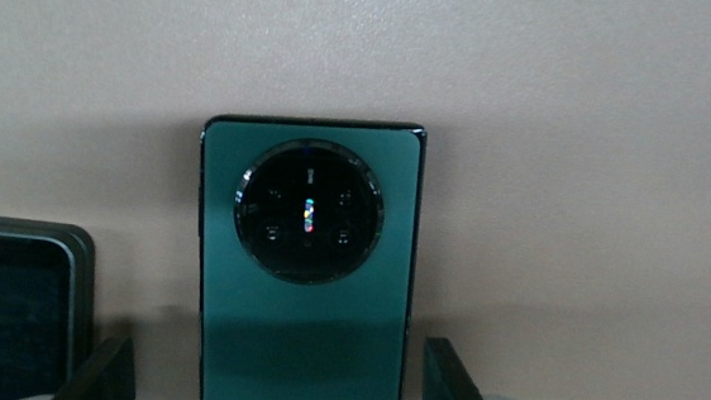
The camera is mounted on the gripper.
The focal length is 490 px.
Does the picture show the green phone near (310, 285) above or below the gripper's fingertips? Above
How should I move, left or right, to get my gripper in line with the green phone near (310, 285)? Right
